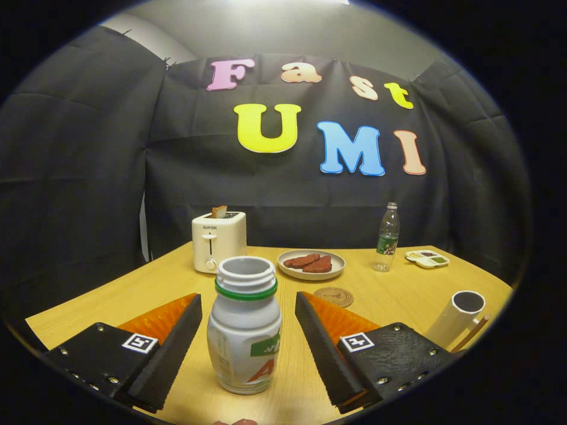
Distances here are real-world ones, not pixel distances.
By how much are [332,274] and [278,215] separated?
0.447m

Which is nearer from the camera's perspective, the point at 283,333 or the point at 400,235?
the point at 283,333

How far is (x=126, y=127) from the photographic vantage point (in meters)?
0.544

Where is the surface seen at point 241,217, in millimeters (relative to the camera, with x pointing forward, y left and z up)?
(566, 125, -17)

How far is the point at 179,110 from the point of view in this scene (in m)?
0.762

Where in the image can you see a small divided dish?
(427, 258)

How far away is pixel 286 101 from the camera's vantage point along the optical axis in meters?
0.812

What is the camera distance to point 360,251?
2.307 ft

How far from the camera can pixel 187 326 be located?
0.088 metres

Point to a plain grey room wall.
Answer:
[282, 29]

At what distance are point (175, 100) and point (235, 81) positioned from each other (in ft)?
1.183

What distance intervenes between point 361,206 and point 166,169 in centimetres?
95.8

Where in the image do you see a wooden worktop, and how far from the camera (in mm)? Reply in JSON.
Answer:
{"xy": [134, 295], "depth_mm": 269}

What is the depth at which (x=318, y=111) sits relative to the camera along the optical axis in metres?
0.828

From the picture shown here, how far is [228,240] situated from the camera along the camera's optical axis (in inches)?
17.64

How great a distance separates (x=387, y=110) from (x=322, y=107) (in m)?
0.437

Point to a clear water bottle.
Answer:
(388, 237)

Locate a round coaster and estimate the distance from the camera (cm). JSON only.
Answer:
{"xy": [333, 296], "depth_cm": 37.2}

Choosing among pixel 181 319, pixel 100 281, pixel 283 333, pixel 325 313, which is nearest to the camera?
pixel 181 319

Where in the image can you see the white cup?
(457, 319)

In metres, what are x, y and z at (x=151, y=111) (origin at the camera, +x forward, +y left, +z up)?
(0.694, 0.676, 0.642)

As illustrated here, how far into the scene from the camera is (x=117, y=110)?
454mm

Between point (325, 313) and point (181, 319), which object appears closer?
point (181, 319)
